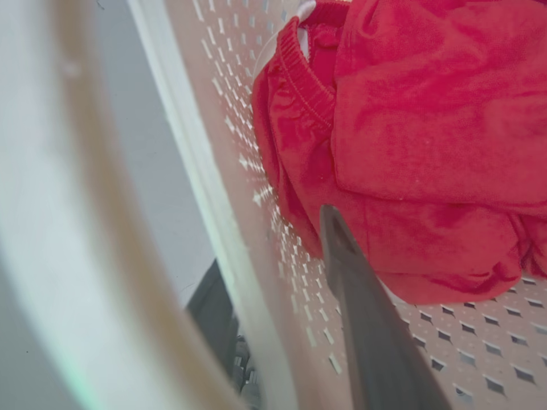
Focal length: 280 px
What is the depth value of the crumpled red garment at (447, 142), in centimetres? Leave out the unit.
18.6

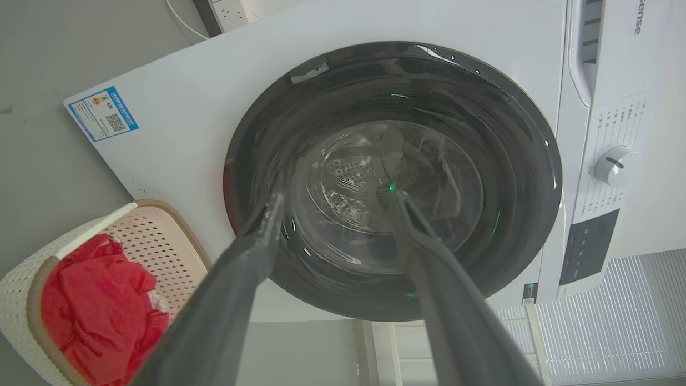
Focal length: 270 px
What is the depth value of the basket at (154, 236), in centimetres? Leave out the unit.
49.8

